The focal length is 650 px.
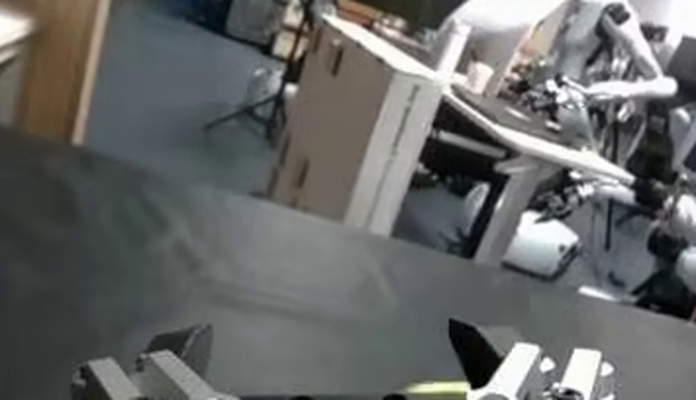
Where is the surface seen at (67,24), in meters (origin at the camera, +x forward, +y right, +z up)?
(1.100, -0.496, 0.310)

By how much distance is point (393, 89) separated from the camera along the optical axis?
1270mm

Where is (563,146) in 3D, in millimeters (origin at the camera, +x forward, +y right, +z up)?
(1710, 559, 141)

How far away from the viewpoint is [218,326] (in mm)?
420

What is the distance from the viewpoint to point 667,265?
2.371 meters

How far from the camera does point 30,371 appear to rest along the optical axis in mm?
322

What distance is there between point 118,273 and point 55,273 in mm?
42

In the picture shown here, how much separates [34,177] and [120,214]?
0.259ft

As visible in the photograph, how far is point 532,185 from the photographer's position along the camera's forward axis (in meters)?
1.690

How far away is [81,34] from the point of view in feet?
3.608

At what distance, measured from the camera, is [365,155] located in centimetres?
132.1

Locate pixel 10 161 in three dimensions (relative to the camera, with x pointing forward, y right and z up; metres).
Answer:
(0.518, -0.281, 0.032)

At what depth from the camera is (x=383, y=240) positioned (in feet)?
2.173

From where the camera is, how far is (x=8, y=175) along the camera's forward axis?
0.496m
